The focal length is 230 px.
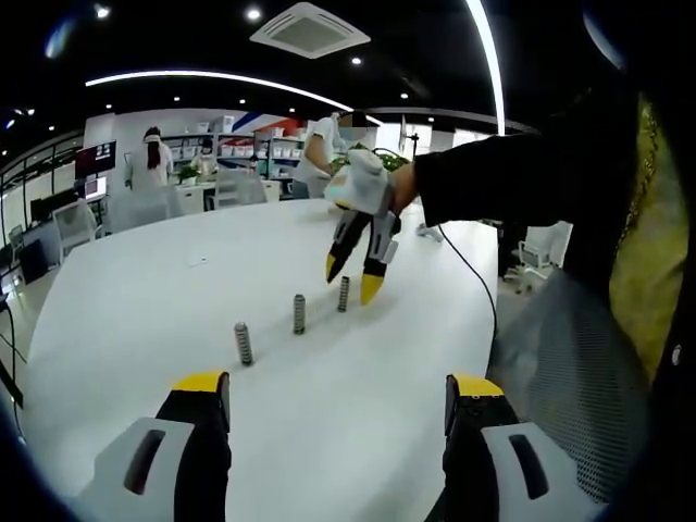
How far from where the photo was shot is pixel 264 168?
3.910 metres

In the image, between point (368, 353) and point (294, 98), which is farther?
point (294, 98)

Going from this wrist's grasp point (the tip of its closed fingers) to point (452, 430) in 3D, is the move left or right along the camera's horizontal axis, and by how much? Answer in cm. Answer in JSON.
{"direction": "right", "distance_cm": 4.0}

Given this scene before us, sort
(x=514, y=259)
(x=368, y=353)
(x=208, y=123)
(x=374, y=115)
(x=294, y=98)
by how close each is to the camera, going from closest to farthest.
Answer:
(x=368, y=353) → (x=514, y=259) → (x=208, y=123) → (x=294, y=98) → (x=374, y=115)

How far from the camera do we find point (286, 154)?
5.151 meters

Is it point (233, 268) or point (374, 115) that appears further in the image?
point (374, 115)

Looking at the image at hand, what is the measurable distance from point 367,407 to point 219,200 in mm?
3026

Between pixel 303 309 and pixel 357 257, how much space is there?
1.072 feet

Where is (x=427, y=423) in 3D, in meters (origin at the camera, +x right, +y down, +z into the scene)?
(0.088, 0.158, 0.190)

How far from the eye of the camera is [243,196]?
2.389m

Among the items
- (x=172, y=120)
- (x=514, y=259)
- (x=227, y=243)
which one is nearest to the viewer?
(x=227, y=243)

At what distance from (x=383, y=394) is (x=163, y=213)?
50.97 inches

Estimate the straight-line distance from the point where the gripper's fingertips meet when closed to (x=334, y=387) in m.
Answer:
0.134

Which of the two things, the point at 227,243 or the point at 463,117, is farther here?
the point at 463,117

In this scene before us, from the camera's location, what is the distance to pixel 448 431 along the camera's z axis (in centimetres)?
7.4

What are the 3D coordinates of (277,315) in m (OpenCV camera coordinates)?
(-0.099, 0.067, 0.336)

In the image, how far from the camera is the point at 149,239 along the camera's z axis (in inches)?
22.69

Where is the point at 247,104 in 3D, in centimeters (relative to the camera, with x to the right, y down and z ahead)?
(-231.5, -403.7, 415.4)

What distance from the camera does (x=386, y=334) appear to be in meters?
0.325

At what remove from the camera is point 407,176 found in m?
0.299

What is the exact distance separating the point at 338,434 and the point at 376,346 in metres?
0.142

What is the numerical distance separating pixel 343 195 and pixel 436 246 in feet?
2.066

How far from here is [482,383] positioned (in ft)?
0.282

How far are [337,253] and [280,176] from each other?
5293 millimetres

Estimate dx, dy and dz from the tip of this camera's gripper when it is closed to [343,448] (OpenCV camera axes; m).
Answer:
(-0.003, 0.101, 0.048)

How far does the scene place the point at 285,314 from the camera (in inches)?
13.47

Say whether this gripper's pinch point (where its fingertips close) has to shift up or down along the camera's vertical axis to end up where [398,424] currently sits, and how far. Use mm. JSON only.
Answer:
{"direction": "down", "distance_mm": 96}
